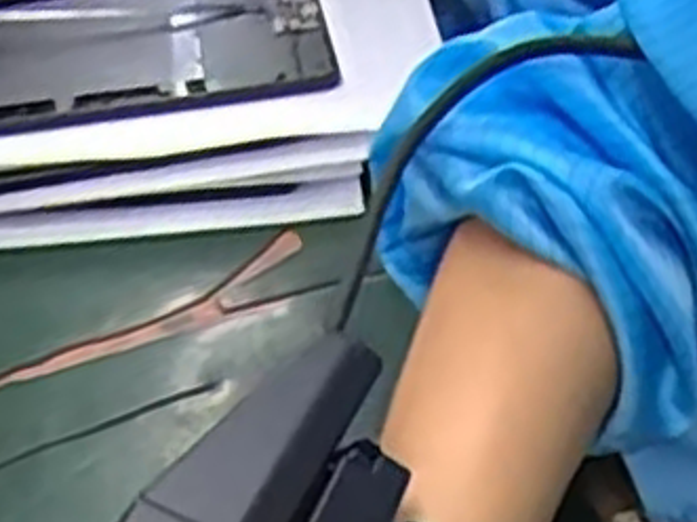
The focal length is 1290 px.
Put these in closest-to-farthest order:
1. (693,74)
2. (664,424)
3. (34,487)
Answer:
(693,74), (664,424), (34,487)

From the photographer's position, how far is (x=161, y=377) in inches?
17.66

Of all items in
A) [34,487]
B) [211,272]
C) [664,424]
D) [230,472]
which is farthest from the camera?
[211,272]

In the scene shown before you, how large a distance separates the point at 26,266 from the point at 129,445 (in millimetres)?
132

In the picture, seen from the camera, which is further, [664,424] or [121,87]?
[121,87]

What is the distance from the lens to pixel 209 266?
50.6 centimetres

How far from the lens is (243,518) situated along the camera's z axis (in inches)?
10.13

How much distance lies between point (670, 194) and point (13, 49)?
1.191 ft

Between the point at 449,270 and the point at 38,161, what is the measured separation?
0.237 meters

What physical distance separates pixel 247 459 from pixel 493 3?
0.504m

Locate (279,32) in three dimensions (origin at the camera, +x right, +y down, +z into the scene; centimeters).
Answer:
(-3.2, -10.5, 60.4)

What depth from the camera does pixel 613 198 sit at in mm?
325

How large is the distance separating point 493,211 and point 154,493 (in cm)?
12.2

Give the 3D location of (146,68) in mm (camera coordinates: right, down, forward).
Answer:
(-90, -85, 578)

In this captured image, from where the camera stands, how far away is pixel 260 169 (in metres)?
0.534

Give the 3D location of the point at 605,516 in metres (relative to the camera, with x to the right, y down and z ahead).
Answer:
(0.076, 0.076, 0.381)

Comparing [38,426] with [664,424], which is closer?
[664,424]

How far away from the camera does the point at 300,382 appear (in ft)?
0.918

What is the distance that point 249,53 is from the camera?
0.588 meters

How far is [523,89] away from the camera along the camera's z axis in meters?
0.352

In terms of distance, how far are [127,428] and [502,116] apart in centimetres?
16.6

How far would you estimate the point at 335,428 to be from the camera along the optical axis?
0.902 ft

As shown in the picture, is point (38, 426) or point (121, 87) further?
point (121, 87)
